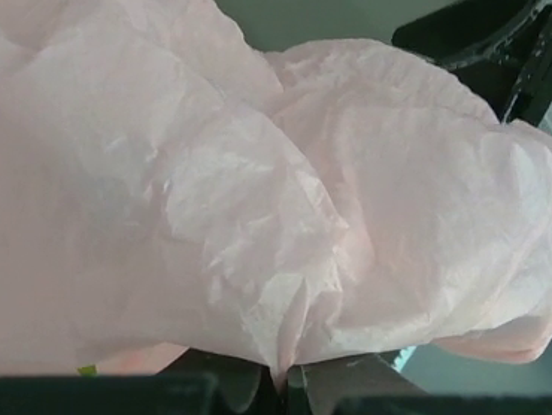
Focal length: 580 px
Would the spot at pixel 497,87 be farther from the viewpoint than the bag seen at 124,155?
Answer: yes
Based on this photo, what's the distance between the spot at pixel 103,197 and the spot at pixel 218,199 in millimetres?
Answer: 23
